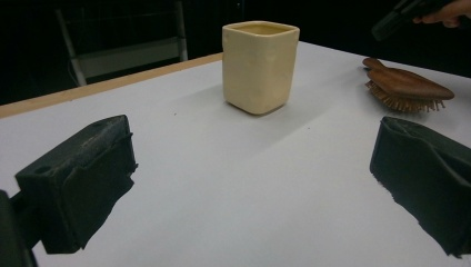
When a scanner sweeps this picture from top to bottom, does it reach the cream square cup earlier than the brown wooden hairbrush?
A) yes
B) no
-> A)
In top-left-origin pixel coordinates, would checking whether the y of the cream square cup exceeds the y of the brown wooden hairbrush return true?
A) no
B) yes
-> A)
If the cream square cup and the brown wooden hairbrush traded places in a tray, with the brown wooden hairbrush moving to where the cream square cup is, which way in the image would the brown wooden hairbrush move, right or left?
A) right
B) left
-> B)
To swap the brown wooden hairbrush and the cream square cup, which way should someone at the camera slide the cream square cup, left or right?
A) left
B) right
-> B)
